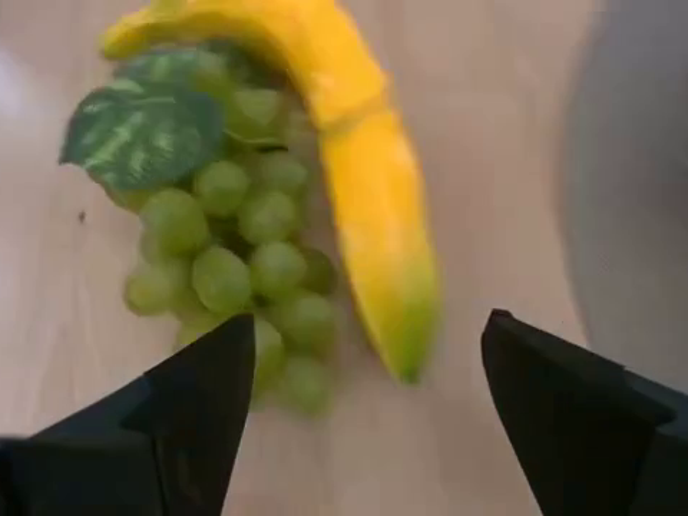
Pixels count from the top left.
please estimate depth for the surface at (x=394, y=126)
I need it in inches. 6.0 inches
For this photo, is the surface at (x=629, y=493) or the surface at (x=125, y=164) closer to the camera? The surface at (x=629, y=493)
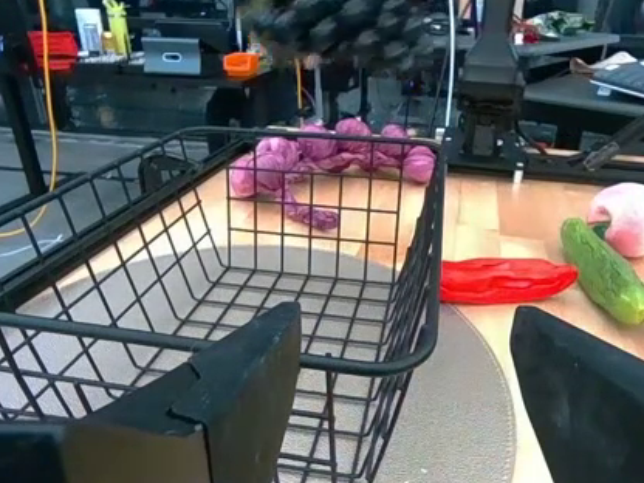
please estimate depth for the surface at (x=431, y=403)
I need it in inches. 12.9 inches
For this photo, is the surface at (x=194, y=10) or the surface at (x=358, y=245) closer to the camera? The surface at (x=358, y=245)
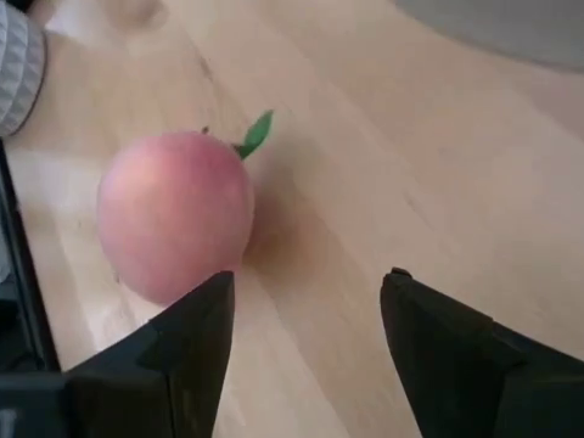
please estimate depth for the surface at (x=281, y=111)
I need it in inches. 8.5 inches
For this photo, is the surface at (x=77, y=258) or the surface at (x=285, y=79) closer to the camera? The surface at (x=285, y=79)
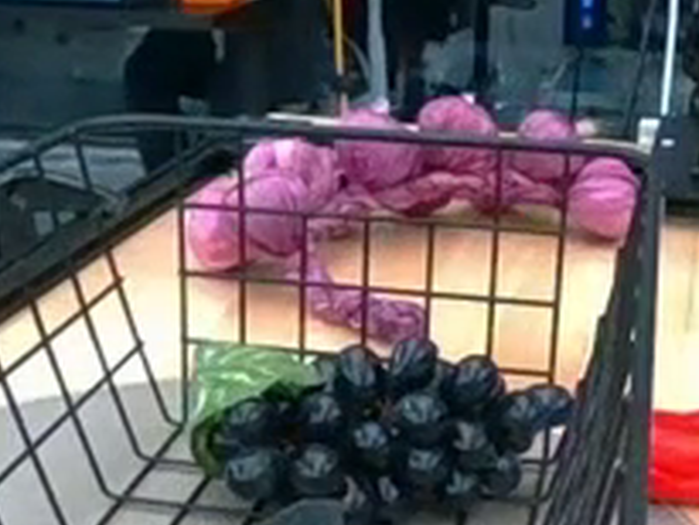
please estimate depth for the surface at (x=165, y=236)
I need it in inches. 27.8 inches
For this photo, is the surface at (x=264, y=431) or the surface at (x=271, y=335) closer to the camera? The surface at (x=264, y=431)
